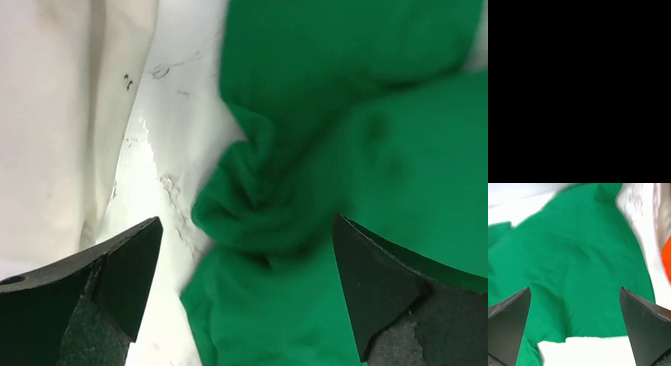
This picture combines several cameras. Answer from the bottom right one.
By my estimate, the green cloth seen at x=569, y=261 is 43 centimeters from the camera.
In this image, the green cloth seen at x=569, y=261 sits on the gripper's left.
